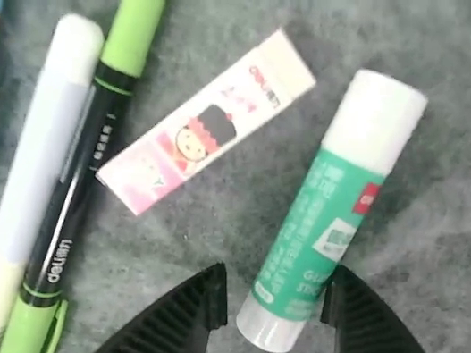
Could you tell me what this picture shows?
Some stationery, including pens and a small pink and white item with a cartoon face, lies on a mottled grey surface with dark gripper fingers at the bottom edge.
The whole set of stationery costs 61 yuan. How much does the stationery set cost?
61 yuan
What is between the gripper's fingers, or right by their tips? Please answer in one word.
Glue
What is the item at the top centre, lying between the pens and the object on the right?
A pink and white eraser
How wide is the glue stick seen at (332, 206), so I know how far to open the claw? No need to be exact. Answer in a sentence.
The true width of the glue stick seen at (332, 206) is 0.02 m.
